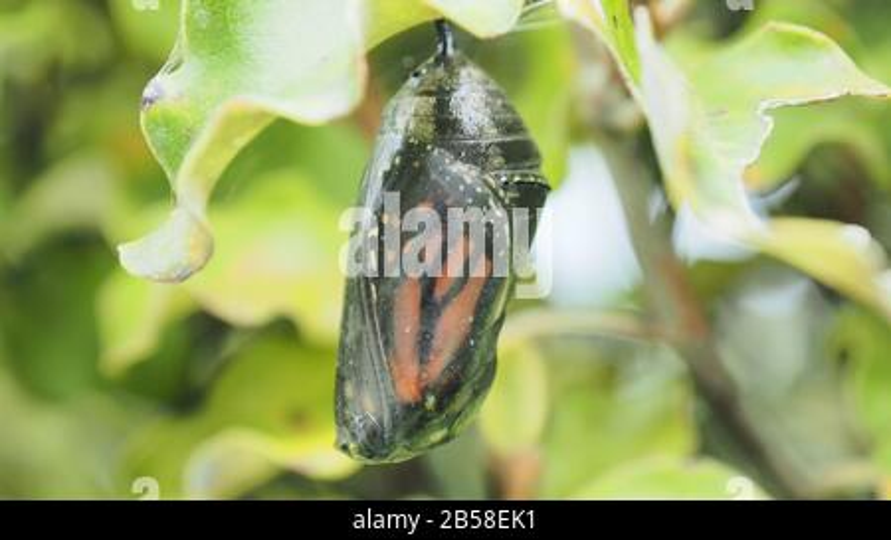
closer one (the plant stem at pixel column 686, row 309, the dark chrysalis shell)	the dark chrysalis shell
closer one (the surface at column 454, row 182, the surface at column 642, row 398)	the surface at column 454, row 182
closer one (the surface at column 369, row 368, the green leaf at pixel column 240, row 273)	the surface at column 369, row 368
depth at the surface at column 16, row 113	0.195 meters
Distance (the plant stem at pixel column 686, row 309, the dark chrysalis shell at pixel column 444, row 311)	0.050 meters
